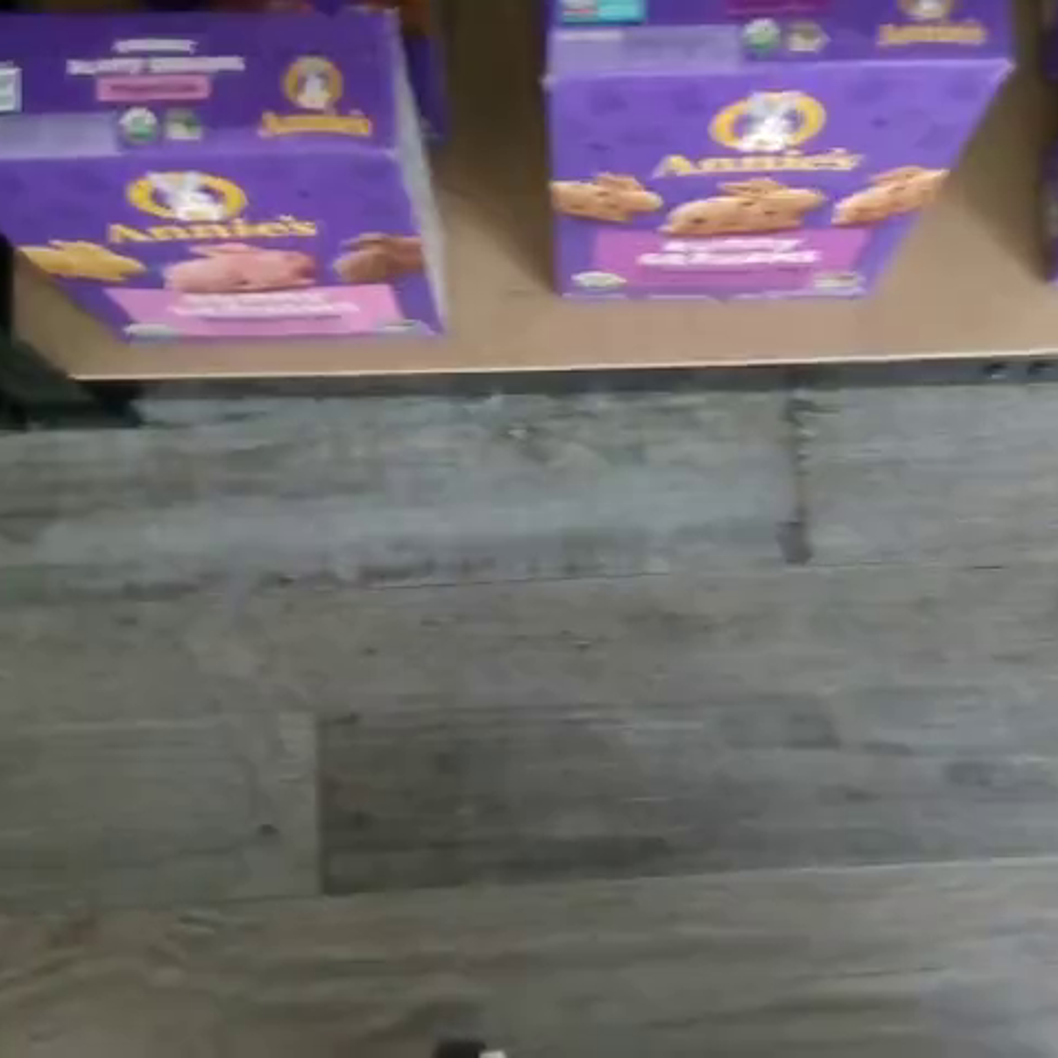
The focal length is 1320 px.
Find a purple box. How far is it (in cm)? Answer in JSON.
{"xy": [754, 148], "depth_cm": 44.1}
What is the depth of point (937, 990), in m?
0.612
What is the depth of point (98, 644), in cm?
63.6
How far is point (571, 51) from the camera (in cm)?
39.5
